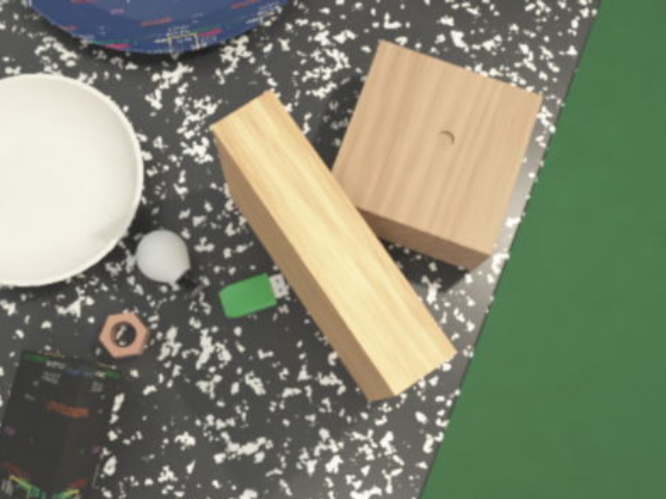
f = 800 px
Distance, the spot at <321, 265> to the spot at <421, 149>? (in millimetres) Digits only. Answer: 133
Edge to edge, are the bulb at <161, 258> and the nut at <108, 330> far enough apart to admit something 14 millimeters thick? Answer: yep
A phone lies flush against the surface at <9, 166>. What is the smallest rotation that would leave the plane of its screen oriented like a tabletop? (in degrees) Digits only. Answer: 0
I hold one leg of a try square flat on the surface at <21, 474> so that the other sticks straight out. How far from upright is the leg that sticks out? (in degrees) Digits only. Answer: 55
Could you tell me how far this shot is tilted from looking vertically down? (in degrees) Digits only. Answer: 12
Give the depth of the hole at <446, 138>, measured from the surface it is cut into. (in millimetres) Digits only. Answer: 3
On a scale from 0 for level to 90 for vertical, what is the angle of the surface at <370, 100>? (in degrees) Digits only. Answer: 0
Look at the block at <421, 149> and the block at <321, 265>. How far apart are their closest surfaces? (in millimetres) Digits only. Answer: 5
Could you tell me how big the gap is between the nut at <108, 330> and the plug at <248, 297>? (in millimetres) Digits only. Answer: 49
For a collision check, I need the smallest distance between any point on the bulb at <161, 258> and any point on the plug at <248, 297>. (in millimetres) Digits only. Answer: 11
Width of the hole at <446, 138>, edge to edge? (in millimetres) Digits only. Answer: 10
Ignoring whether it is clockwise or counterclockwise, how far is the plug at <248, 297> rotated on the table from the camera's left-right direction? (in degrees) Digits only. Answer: 19
